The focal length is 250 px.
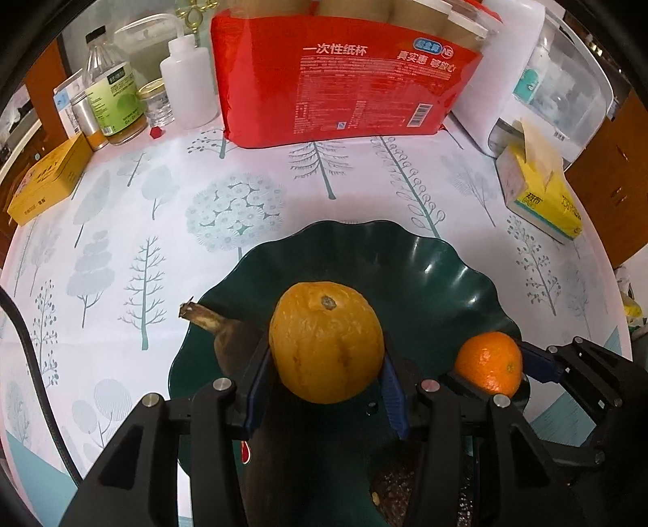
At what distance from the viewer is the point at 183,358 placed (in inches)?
4.74

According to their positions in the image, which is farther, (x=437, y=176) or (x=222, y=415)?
(x=437, y=176)

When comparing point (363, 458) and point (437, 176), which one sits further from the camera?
point (437, 176)

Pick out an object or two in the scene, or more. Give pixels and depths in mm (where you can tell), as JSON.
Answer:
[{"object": "tangerine", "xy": [488, 363], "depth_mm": 103}, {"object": "tablecloth", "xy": [162, 227], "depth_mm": 184}, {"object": "white dispenser", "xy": [538, 73]}, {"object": "yellow tissue pack", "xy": [538, 194]}, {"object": "yellow box", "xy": [44, 180]}, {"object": "dark overripe banana", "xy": [227, 332], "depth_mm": 122}]

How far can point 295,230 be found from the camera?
193 millimetres

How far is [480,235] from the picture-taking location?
0.214 meters

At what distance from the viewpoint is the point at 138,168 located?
8.46 inches

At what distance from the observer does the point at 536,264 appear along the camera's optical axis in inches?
8.27

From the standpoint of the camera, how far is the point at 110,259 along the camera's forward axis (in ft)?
0.544

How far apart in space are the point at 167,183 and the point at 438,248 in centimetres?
25.7

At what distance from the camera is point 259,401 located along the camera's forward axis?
0.255ft

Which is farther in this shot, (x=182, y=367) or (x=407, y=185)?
(x=407, y=185)

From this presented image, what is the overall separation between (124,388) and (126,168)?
250mm

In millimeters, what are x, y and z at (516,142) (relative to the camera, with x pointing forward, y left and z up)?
(231, -272, 185)

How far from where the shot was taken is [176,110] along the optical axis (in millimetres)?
222

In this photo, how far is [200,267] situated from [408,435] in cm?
17.2

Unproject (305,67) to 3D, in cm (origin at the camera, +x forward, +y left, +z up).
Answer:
(14.9, 1.4, 16.7)

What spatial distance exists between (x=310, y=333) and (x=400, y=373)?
3.7 cm
